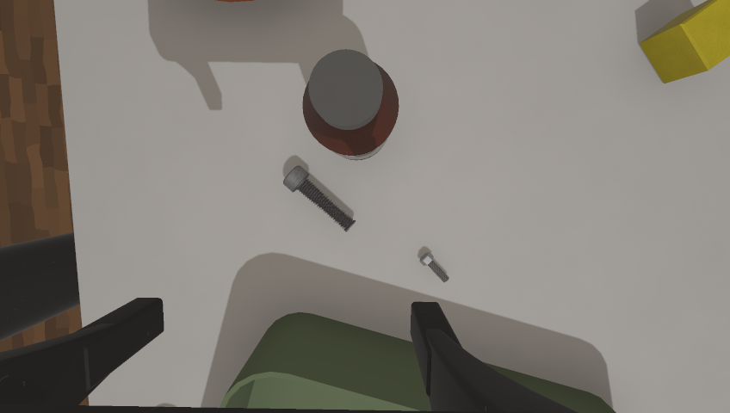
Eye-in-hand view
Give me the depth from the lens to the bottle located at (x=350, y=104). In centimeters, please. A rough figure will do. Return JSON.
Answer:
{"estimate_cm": 14}
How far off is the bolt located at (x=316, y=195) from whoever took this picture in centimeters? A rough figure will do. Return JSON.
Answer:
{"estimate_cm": 25}
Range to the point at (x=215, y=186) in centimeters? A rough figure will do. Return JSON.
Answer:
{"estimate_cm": 26}
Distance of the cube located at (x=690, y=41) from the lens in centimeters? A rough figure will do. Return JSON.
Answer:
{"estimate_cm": 22}
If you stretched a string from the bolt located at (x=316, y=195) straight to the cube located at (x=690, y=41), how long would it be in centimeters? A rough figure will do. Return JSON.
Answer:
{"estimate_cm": 26}
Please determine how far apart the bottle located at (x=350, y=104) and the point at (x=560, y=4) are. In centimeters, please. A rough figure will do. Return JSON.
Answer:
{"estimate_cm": 21}
